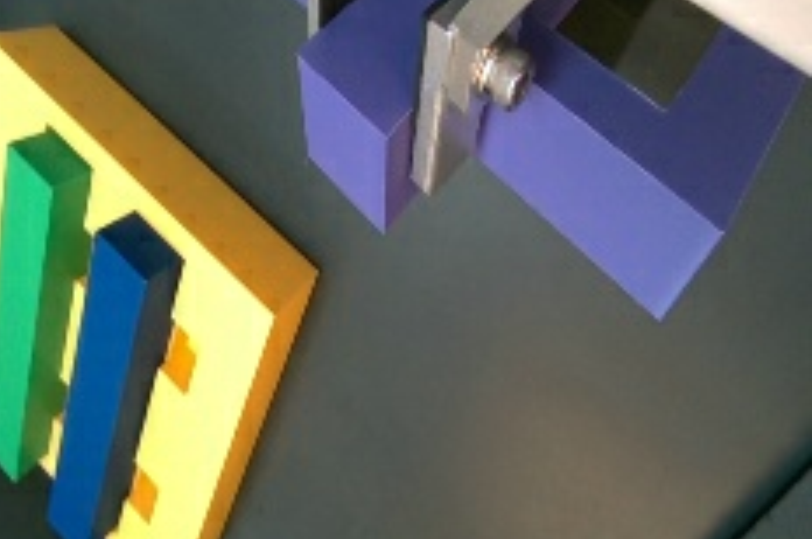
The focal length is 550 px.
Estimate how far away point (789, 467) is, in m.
0.252
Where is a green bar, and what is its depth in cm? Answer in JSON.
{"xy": [43, 246], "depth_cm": 31.8}
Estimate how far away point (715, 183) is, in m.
0.131
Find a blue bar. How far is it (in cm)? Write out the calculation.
Position in the image: (124, 341)
Opposite edges: (74, 381), (150, 394)
Span in the image = √((150 − 74)² + (394 − 381)²) = 77 px
Actual span ≈ 4.5 cm
Depth = focal length × actual span / span in the image = 550 × 4.5 / 77 = 32.1 cm
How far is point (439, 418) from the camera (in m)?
0.326
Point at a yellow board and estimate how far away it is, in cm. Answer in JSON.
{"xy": [243, 292], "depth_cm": 29.5}
